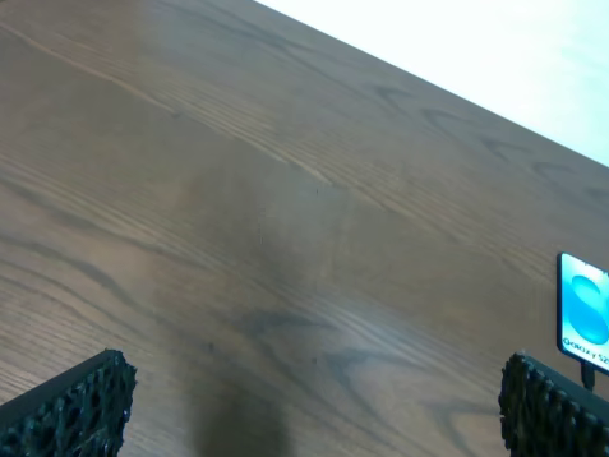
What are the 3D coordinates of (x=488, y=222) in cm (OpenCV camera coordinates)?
(25.2, -0.8, 55.8)

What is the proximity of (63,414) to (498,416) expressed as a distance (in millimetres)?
432

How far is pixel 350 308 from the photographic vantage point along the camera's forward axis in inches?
16.94

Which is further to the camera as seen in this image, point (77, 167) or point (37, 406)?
point (77, 167)

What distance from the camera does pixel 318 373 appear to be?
0.383 meters

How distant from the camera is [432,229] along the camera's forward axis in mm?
524

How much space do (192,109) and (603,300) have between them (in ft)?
1.921

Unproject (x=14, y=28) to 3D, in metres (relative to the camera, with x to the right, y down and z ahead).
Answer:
(-0.370, -0.256, 0.541)

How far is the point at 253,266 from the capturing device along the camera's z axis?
1.411 ft

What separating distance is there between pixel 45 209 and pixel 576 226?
68.8 centimetres

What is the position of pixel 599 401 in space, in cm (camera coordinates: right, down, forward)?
(5.0, 3.0, 6.8)

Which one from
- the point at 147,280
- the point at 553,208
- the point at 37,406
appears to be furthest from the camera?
the point at 553,208

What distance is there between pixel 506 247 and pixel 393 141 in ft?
0.710

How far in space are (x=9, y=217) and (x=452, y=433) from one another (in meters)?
0.461

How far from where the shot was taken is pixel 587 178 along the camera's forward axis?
2.256ft

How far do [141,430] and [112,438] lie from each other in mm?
273

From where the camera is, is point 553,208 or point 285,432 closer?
point 285,432

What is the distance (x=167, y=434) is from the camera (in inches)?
12.84

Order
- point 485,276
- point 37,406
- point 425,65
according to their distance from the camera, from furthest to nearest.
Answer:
point 425,65, point 485,276, point 37,406

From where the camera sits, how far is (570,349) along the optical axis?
461 millimetres

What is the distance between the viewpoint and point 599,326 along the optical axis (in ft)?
1.612

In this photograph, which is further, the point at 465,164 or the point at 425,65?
the point at 425,65

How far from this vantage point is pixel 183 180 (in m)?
0.470
